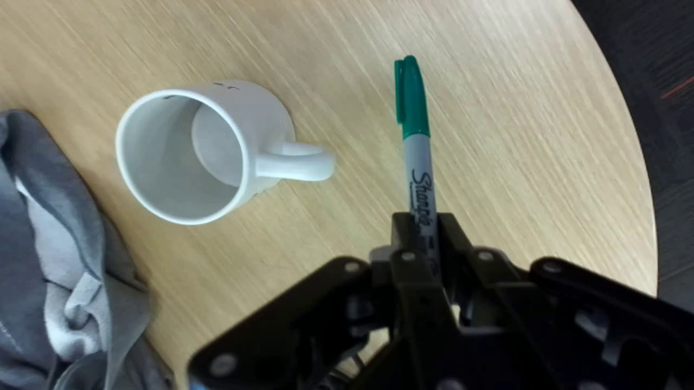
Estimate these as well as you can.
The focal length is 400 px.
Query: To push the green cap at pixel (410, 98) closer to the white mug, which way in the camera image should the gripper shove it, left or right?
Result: left
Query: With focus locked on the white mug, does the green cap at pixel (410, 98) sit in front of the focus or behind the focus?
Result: in front of the focus
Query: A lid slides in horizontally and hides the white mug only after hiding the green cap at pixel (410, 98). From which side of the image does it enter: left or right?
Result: right
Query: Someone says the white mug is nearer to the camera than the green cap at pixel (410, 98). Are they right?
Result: no
